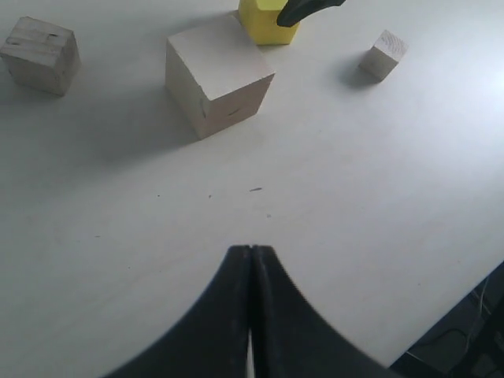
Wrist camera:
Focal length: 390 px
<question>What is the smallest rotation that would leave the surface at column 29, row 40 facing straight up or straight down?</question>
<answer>1°.</answer>
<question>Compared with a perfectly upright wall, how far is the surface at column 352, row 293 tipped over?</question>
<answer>90°.</answer>
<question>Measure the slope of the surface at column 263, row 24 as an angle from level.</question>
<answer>88°.</answer>
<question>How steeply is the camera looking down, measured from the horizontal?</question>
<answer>66°.</answer>
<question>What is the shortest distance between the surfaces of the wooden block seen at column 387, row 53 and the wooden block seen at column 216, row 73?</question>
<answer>6.8 in.</answer>
